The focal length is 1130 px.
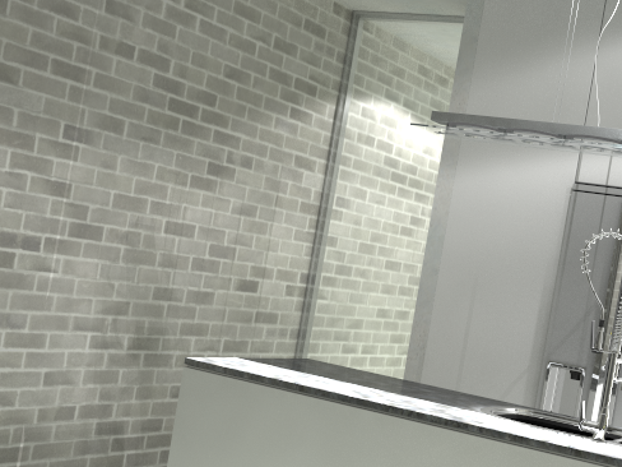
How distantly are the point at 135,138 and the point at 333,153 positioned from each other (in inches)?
70.5

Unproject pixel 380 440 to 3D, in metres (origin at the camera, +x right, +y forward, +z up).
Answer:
(0.24, 3.92, -0.72)

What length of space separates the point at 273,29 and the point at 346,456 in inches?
125

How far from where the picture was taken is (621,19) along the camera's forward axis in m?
5.58

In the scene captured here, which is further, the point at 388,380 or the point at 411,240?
the point at 411,240

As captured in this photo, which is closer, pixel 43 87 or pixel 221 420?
pixel 221 420

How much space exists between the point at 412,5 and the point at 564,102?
142 centimetres

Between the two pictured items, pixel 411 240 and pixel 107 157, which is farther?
pixel 411 240

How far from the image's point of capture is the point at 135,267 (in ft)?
18.9

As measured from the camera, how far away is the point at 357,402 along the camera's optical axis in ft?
13.1

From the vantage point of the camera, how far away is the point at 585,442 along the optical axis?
3.74m

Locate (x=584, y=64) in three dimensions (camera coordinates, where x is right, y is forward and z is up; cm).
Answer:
(138, 566, 86)

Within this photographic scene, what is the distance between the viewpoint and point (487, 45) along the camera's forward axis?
5951 millimetres

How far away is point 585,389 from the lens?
543 centimetres

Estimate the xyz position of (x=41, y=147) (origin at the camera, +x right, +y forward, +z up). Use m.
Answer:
(-1.18, 5.15, 0.38)

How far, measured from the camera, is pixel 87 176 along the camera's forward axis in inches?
213

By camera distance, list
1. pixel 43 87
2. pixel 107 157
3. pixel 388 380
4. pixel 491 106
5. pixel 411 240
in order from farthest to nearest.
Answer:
pixel 411 240, pixel 491 106, pixel 107 157, pixel 43 87, pixel 388 380

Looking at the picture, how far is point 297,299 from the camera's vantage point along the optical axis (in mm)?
7082

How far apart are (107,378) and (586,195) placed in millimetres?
2549

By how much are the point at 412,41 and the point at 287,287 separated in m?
1.69

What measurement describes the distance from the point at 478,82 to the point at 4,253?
2546 millimetres

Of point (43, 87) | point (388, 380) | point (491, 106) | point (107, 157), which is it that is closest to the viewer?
point (388, 380)

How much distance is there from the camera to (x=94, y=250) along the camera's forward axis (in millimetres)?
5518
